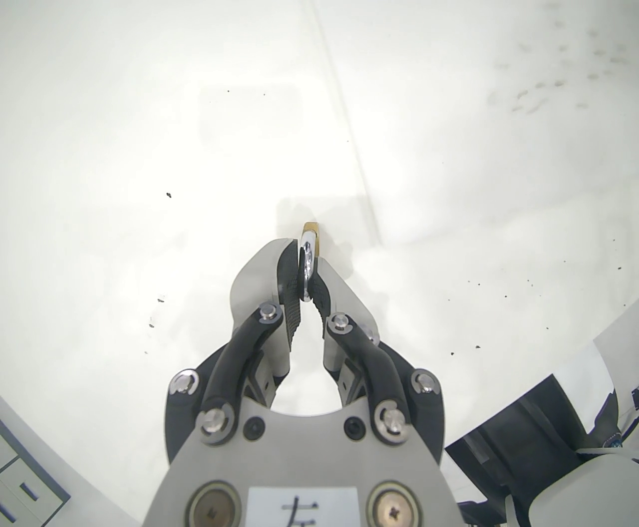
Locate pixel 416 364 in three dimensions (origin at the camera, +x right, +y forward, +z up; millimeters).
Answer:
(85, 188, -80)

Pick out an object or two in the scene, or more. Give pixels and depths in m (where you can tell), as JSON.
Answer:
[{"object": "small padlock", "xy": [311, 234]}, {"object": "white table", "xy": [151, 150], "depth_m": 0.159}]

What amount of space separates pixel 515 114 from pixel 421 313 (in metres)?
0.148

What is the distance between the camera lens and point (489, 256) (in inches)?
6.60

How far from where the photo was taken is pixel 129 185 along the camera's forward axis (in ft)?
0.539

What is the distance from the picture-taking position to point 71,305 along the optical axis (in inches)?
7.27

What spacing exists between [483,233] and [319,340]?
142 mm

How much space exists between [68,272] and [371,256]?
236 mm

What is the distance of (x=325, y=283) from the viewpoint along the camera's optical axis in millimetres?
107

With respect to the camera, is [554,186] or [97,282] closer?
[554,186]

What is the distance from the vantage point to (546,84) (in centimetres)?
14.1

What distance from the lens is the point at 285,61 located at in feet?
0.478

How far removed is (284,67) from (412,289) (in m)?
0.172

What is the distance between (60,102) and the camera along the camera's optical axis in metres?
0.153

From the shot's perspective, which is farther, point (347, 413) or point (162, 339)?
point (162, 339)

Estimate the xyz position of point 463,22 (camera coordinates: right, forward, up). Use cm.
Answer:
(9.7, 13.6, 15.3)

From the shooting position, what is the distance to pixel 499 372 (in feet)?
0.619

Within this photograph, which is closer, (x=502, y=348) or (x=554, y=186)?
(x=554, y=186)
